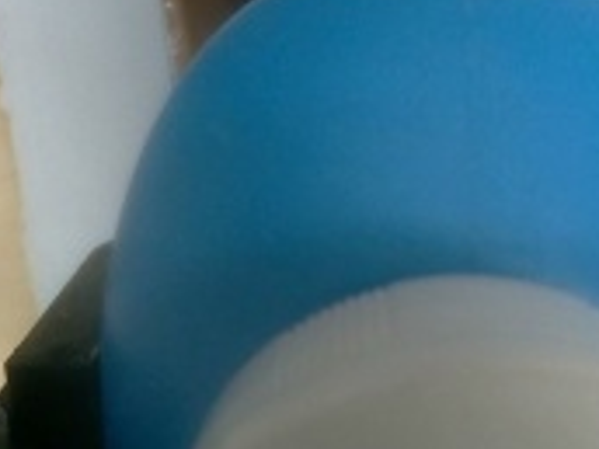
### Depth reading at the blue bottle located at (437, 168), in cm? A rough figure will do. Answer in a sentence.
The distance from the camera to the blue bottle located at (437, 168) is 8 centimeters.

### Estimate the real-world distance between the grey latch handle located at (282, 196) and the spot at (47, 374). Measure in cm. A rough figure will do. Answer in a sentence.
There isn't a grey latch handle in this view.

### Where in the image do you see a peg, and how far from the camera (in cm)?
I'd need a view that shows the peg, and this one doesn't.

